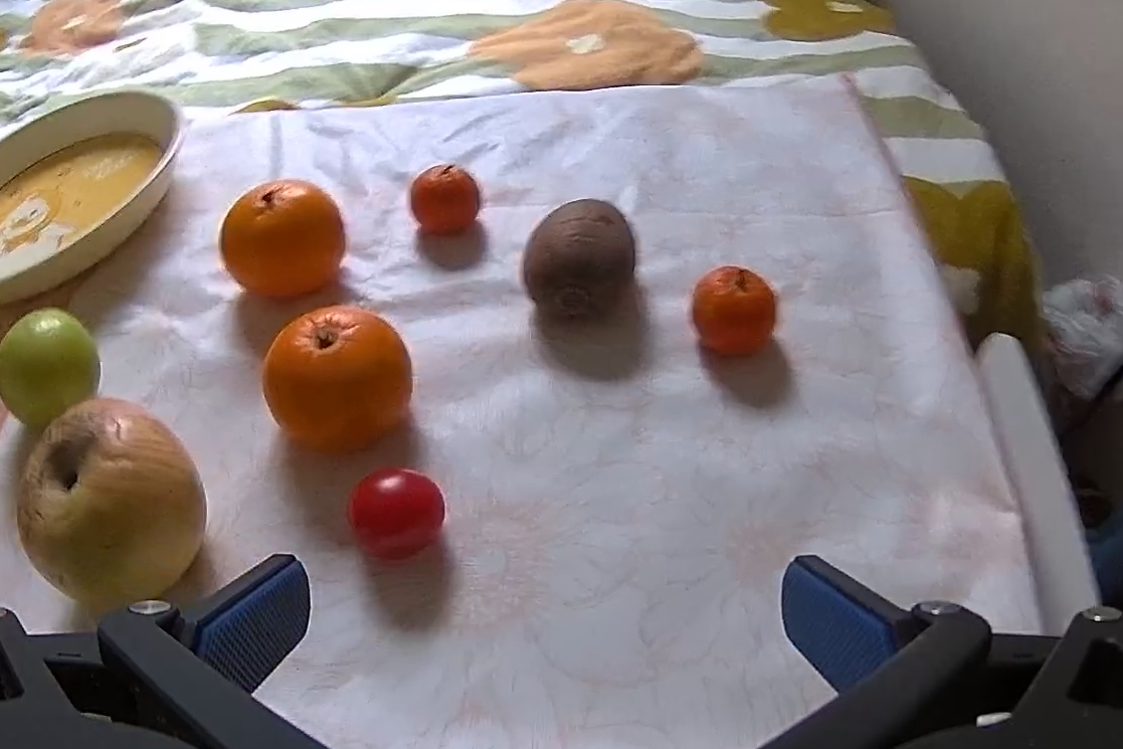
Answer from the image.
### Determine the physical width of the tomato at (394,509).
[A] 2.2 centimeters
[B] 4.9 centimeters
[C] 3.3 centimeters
C

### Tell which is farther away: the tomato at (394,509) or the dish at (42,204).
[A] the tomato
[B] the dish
B

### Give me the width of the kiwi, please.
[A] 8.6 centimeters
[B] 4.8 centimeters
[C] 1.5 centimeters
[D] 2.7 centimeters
B

